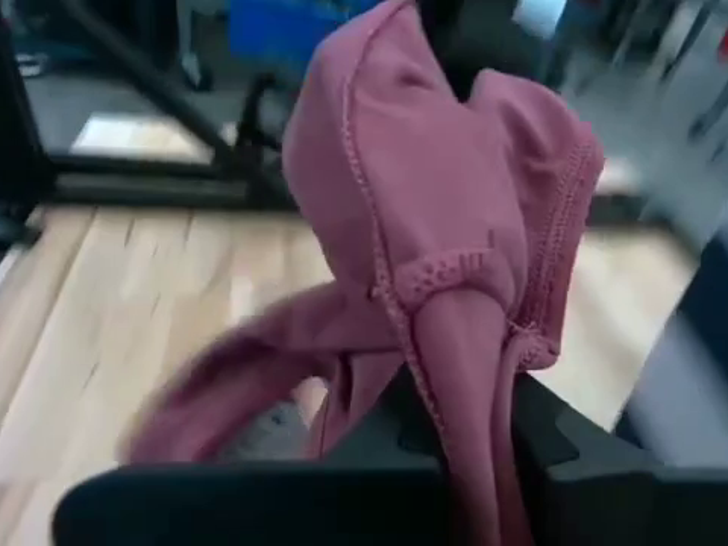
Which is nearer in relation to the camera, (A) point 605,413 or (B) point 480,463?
(B) point 480,463

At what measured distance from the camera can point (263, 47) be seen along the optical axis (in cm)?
185.7

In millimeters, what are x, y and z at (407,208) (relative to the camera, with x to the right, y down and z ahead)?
(8, -12, 89)

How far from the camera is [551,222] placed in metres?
0.10

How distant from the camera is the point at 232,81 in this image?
2.38m

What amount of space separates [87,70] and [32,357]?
231.3 centimetres

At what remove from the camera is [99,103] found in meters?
2.07

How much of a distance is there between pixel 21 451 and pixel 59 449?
21 mm

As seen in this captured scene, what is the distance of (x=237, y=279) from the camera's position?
0.46 meters

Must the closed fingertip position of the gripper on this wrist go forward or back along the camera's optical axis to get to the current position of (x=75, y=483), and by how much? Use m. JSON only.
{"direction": "forward", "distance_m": 0.207}

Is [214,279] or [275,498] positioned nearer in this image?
[275,498]

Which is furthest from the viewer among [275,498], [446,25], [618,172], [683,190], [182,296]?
[683,190]

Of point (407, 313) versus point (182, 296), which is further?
point (182, 296)

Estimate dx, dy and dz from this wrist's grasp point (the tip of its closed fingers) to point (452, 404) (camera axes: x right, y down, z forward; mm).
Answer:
(-8, 0, -37)

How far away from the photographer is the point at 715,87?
2950mm

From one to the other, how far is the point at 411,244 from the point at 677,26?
4223 mm

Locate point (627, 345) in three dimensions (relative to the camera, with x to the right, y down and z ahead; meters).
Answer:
(0.258, 0.071, 0.458)

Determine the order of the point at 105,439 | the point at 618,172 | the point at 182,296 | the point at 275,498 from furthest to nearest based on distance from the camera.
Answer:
1. the point at 618,172
2. the point at 182,296
3. the point at 105,439
4. the point at 275,498

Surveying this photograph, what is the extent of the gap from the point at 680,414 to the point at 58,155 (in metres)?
0.58

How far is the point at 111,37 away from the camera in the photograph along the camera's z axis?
41.1cm

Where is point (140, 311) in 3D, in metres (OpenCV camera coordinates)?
(-0.181, 0.032, 0.420)

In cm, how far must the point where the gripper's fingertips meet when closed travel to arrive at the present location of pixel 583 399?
35.2

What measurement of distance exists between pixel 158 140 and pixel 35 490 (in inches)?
16.51

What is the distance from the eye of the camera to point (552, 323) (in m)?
0.10

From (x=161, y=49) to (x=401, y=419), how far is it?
8.627 ft

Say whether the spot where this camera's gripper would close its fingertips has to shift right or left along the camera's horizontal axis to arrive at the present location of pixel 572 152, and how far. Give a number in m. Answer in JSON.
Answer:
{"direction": "right", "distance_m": 0.025}

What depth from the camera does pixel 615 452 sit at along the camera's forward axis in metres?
0.06
